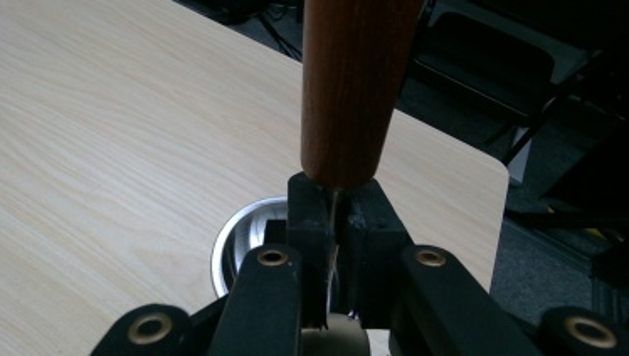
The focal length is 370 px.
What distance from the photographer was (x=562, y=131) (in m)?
1.685

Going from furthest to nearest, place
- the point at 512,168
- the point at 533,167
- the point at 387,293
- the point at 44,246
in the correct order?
1. the point at 533,167
2. the point at 512,168
3. the point at 44,246
4. the point at 387,293

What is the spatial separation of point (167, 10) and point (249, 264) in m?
0.607

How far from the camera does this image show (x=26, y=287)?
27.5cm

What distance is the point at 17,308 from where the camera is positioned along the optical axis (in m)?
0.264

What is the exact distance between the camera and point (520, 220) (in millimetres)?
1258

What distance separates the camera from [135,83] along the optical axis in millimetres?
447

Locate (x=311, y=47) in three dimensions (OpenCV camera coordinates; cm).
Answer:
(-0.1, -2.6, 7.2)

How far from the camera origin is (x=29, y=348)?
25.1 centimetres

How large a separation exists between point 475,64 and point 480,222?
783 millimetres

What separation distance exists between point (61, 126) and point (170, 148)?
119mm

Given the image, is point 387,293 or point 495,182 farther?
point 495,182

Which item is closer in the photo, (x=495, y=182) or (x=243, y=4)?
(x=495, y=182)

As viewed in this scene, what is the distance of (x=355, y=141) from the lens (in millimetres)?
82

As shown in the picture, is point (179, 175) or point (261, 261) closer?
point (261, 261)

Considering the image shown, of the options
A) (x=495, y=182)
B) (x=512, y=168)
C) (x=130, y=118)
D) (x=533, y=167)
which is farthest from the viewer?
(x=533, y=167)

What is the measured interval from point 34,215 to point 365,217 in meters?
0.349

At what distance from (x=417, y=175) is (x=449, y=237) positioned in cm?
8.6

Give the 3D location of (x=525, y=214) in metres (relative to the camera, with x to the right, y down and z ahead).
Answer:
(0.707, 0.122, 1.257)

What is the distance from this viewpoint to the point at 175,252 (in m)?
0.320

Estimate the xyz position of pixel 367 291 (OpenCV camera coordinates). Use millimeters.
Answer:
(12, 25, 81)

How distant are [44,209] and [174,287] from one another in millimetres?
145

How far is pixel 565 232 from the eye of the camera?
129.3 cm
